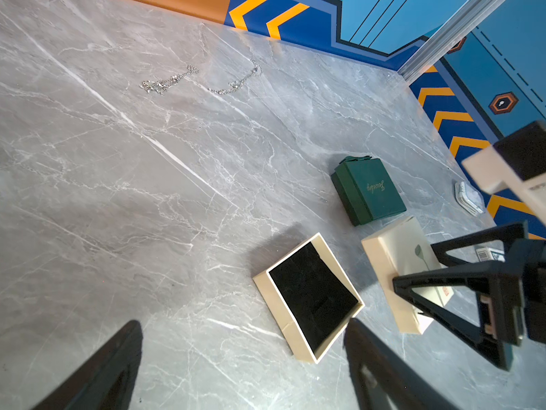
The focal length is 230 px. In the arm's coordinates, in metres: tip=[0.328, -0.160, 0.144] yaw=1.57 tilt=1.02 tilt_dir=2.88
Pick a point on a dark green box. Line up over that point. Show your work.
Dark green box: pixel (371, 200)
Going straight down, the gripper lands at: (187, 333)
Offset right in the picture ≈ 0.226 m
Offset up in the picture ≈ 0.150 m
Picture right, in the arm's axes = (cos(yaw), sin(yaw)) = (cos(1.57), sin(1.57)) = (0.001, 1.000)
Picture up, in the arm's axes = (-sin(yaw), cos(yaw)) = (-1.000, 0.001)
Move = offset right × picture right + offset up × picture up = 0.226 × (0.001, 1.000) + 0.150 × (-1.000, 0.001) = (-0.150, 0.226) m
New position = tip + move = (0.328, -0.160) + (-0.150, 0.226) = (0.178, 0.066) m
Distance to move = √((-0.150)² + 0.226²) = 0.271 m
Lined up before the move (within 0.02 m)? 0.271 ≥ 0.02, so no
